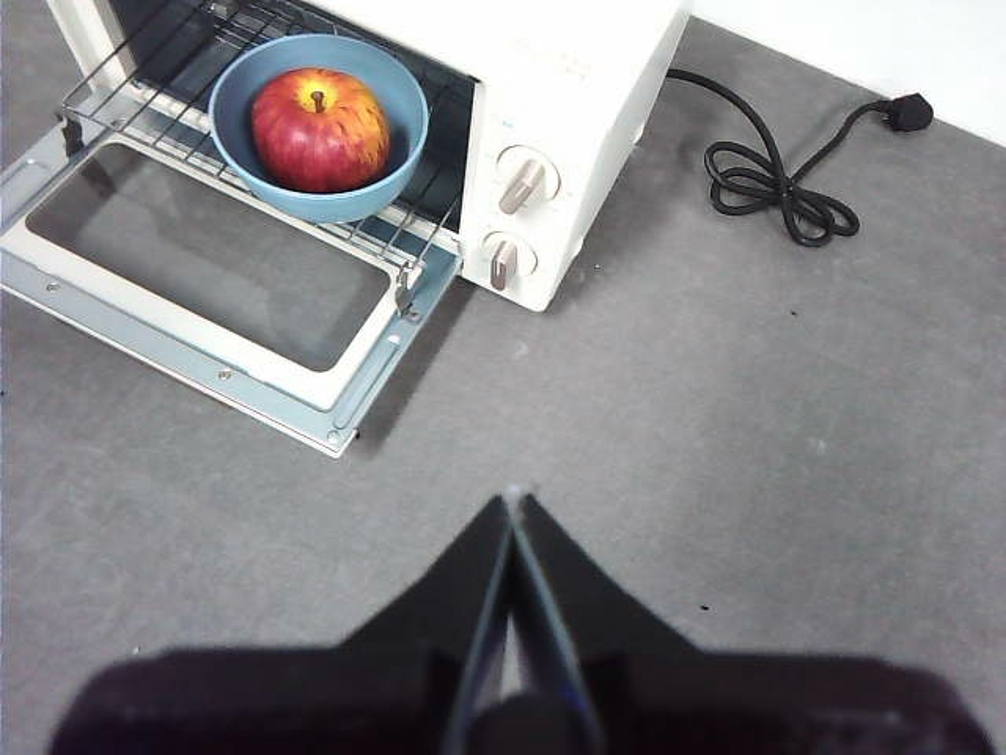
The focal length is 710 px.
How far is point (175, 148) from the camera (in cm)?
50.2
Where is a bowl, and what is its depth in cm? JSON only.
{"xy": [389, 79], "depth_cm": 41.5}
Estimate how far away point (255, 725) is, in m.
0.052
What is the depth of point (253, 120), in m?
0.396
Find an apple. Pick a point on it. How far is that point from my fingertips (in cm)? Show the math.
Where the fingertips would meet: pixel (514, 512), depth ≈ 13.4 cm
Apple: pixel (319, 125), depth ≈ 38.5 cm
Forward = object depth - fingertip depth = 38.5 - 13.4 = 25.1 cm
Right of the fingertips ≈ -10.6 cm
Down from the fingertips ≈ -16.1 cm
Total distance = √(forward² + right² + down²) = √(25.1² + (-10.6)² + (-16.1)²) = 31.6 cm
